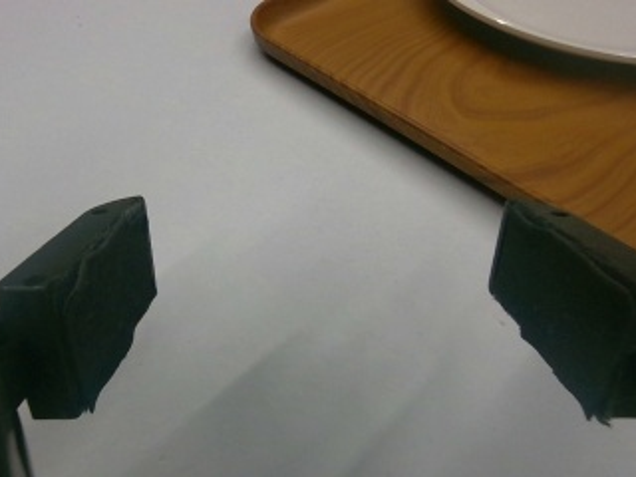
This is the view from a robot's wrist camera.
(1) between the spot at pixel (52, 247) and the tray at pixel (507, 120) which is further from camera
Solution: the tray at pixel (507, 120)
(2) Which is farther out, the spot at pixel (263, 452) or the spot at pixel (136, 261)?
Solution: the spot at pixel (263, 452)
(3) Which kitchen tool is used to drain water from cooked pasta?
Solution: A colander.
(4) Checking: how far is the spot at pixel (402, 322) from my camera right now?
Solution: approx. 13.3cm
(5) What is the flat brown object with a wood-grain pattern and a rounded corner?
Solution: It is a wooden or wood-look tray.
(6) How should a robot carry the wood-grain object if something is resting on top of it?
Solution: Keep it level and move slowly.
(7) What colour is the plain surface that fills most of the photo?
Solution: The surface is a pale whitish grey.
